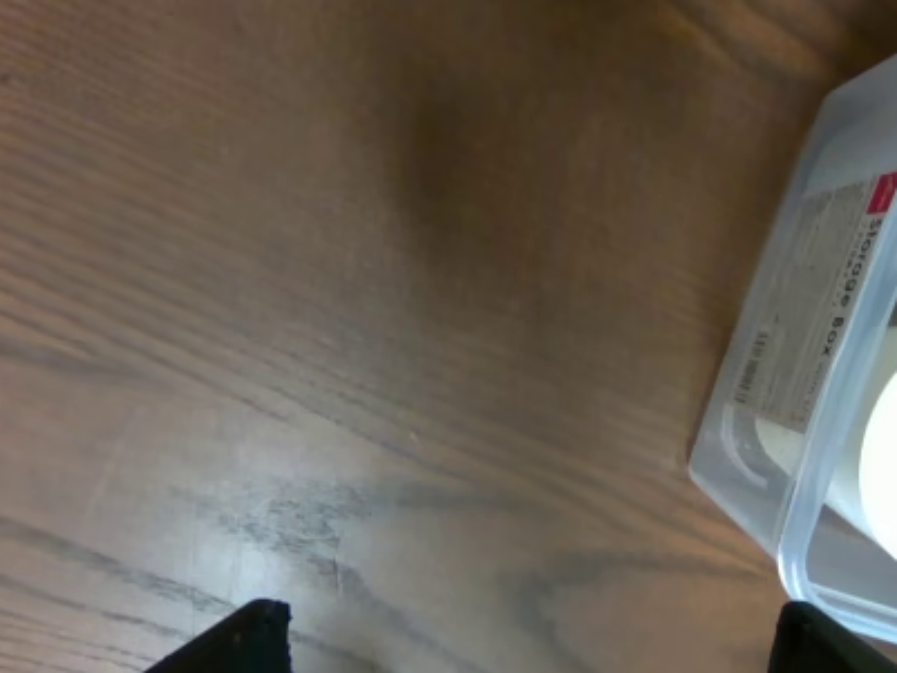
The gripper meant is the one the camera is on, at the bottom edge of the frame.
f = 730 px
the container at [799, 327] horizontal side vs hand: Right
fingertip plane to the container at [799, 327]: 5.5 inches
